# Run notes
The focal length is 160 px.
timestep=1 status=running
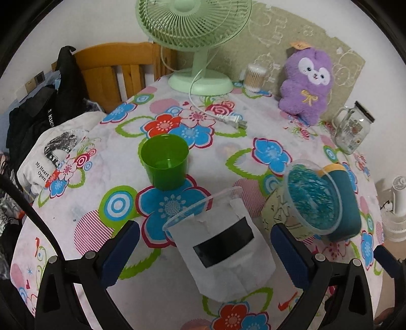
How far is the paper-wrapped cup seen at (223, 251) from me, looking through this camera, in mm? I'd say 94 mm.
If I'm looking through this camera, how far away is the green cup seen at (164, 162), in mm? That's 195 mm.
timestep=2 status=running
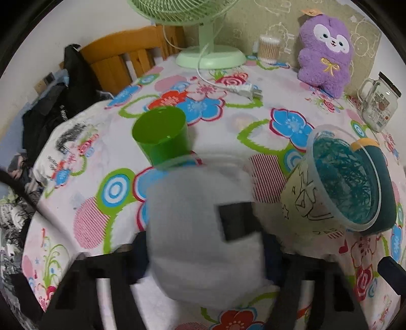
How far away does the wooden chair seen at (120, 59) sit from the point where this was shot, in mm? It's roughly 444 mm from the lens.
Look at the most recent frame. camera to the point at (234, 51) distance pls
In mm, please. Depth: 292 mm.
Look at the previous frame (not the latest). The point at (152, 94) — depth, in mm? The camera is 317 mm from the point at (152, 94).
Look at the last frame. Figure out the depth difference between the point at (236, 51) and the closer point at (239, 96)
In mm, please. 72 mm.
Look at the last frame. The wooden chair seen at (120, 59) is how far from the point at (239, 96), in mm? Close to 597 mm.
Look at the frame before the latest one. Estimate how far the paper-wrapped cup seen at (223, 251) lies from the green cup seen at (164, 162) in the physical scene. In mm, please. Roughly 137 mm in a straight line.
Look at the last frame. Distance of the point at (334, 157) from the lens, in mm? The depth is 101 mm.
